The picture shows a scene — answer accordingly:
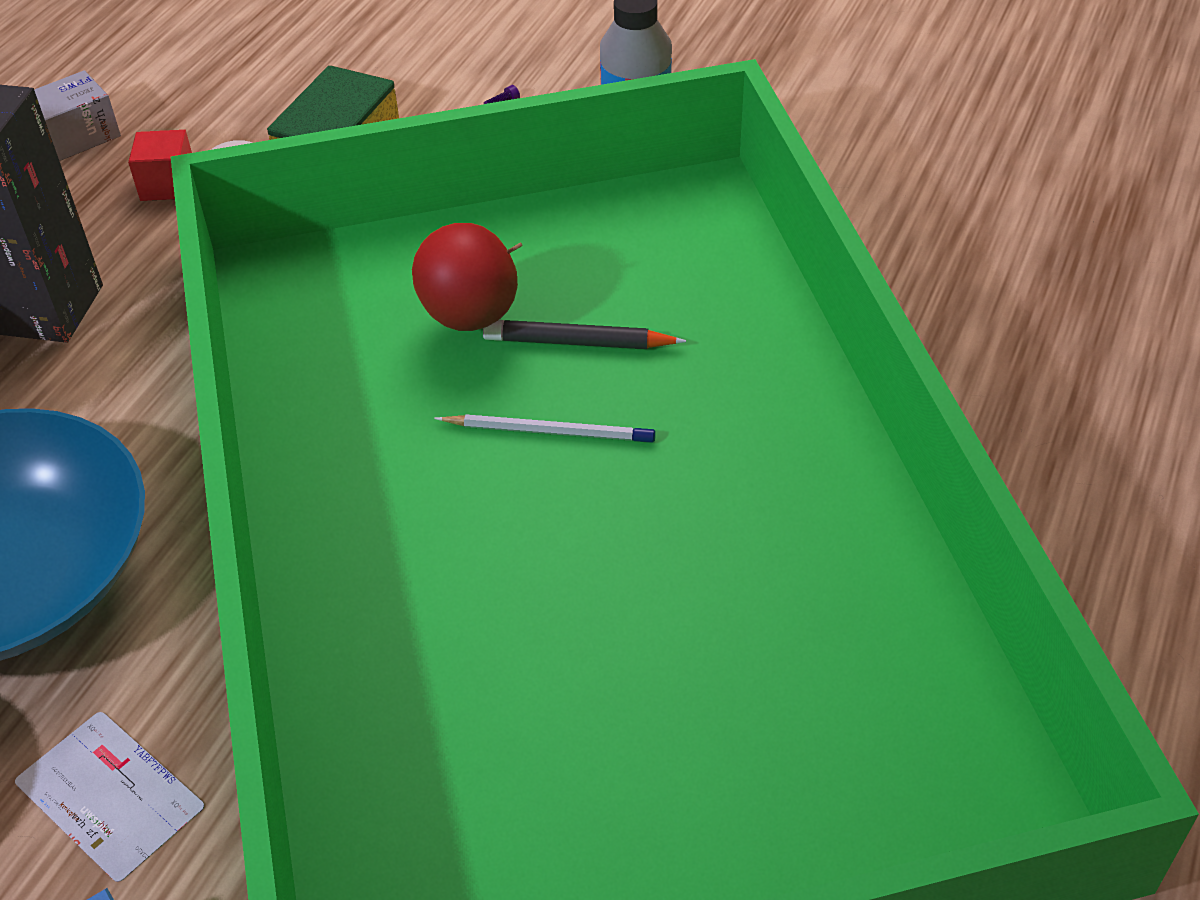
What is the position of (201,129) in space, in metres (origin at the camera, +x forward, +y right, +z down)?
(1.123, -0.299, -0.240)

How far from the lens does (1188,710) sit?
2.508ft

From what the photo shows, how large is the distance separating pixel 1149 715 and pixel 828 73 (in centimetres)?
58.7

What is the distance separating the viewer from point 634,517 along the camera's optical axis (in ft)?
2.805

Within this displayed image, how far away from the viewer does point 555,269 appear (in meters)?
1.002

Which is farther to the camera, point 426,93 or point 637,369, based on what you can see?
point 426,93

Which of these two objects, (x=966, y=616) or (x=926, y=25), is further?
(x=926, y=25)

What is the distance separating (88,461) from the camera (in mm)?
863

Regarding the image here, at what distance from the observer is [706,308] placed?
973mm

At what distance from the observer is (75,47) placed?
1.202m

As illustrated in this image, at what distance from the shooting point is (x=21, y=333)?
0.969 meters

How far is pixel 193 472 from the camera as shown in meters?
0.890

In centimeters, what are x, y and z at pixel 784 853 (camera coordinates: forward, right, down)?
(71.3, 8.8, 19.2)

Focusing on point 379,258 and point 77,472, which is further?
point 379,258

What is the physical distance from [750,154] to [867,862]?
1.742 ft

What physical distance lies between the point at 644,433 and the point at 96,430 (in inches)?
12.42

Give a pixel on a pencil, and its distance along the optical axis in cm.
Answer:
[552, 427], 89.4 cm

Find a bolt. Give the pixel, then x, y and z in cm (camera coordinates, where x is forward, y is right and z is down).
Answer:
[505, 95], at (112.8, -7.1, -26.7)

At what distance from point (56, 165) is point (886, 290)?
0.513m
